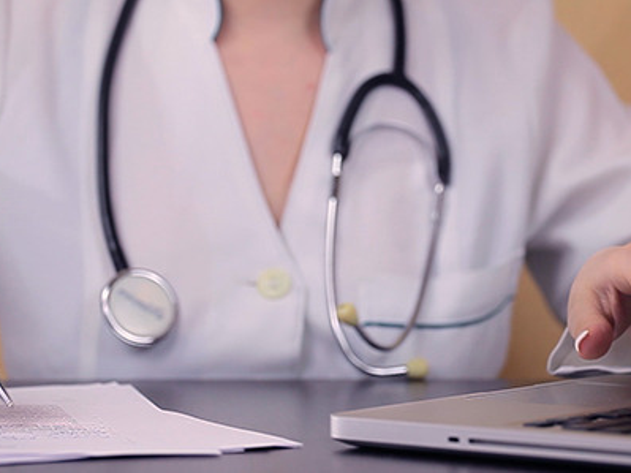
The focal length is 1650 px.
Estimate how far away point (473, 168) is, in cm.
110.6
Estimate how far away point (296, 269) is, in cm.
103.7
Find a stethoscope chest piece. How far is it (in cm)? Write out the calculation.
Position in the image: (139, 306)
Edge pixels: (117, 274), (160, 337)
Span in pixels = √((160 − 117)² + (337 − 274)²) = 76 px
Real span ≈ 4.6 cm
Depth = focal length × real span ÷ span in pixels = 1650 × 4.6 ÷ 76 = 99.9 cm
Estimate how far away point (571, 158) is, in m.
1.14
